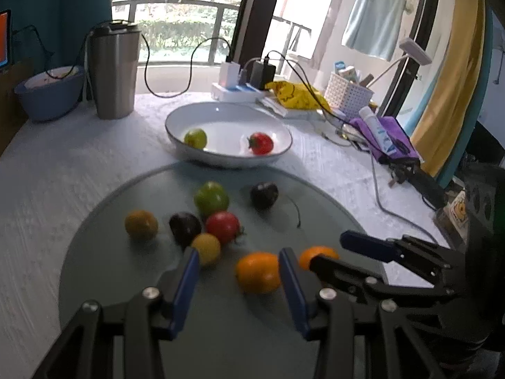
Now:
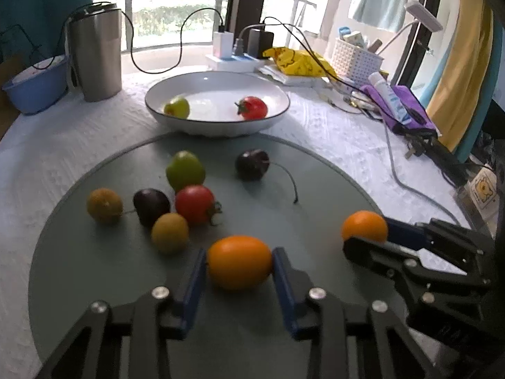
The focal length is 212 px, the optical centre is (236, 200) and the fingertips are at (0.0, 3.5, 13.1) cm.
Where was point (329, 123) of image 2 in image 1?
[323, 156]
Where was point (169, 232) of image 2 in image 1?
[206, 250]
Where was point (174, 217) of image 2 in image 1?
[209, 238]
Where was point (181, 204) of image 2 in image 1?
[213, 228]
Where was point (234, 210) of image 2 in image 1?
[252, 232]
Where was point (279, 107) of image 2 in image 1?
[284, 144]
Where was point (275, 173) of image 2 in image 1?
[282, 202]
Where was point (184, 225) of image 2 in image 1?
[217, 245]
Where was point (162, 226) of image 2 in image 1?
[200, 245]
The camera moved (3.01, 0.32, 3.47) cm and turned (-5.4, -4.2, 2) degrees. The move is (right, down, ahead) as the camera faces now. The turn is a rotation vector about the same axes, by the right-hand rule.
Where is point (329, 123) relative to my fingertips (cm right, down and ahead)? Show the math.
Match in image 1: (323, 156)
Lens distortion: too large to triangulate
Estimated depth ≈ 27.3 cm
Right of the camera ≈ 13.6 cm
Down from the camera ≈ -11.2 cm
From the fingertips = (right, down, depth) − fingertips = (13.6, -11.2, 27.3) − (0.0, 3.5, 13.1) = (13.6, -14.7, 14.2) cm
Between the fingers? no
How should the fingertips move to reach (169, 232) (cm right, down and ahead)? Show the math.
Match in image 1: (206, 250)
Lens distortion: small
Corrected for the turn = (206, 250) rotated by (5.4, 4.2, -2) degrees = (223, 230)
Shift in x = 223 − 169 = 54 px
Pixels from centre = 223 − 236 = -13 px
Depth = (focal length × move right − pixels from centre × move ahead) / shift = (212 × 3.01 − (-13) × 3.47) / 54 = (638.12 − (-45.11)) / 54 = 683.23 / 54 = 12.7 cm
Right of the camera ≈ -4.2 cm
Down from the camera ≈ 2.0 cm
From the fingertips = (right, down, depth) − fingertips = (-4.2, 2.0, 12.7) − (0.0, 3.5, 13.1) = (-4.2, -1.5, -0.4) cm
Between the fingers? maybe
